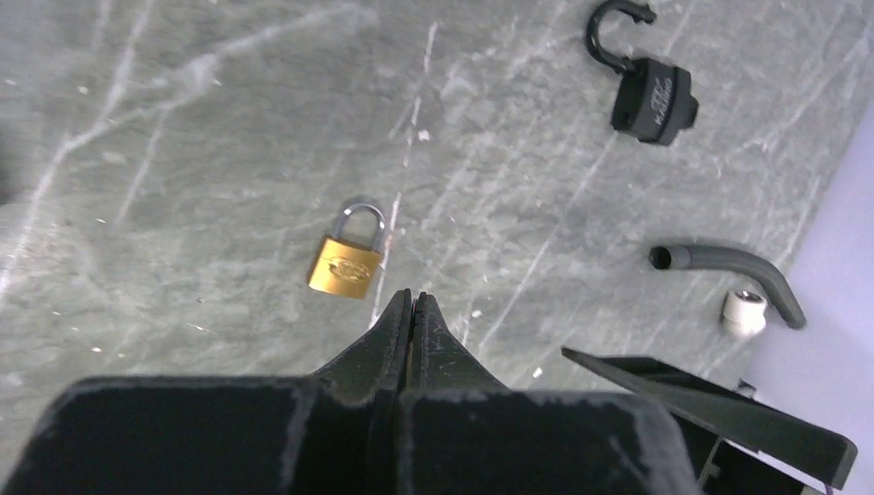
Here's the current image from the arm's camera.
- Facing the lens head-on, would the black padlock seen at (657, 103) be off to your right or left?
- left
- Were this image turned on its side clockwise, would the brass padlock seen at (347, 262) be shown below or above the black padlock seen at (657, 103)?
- above
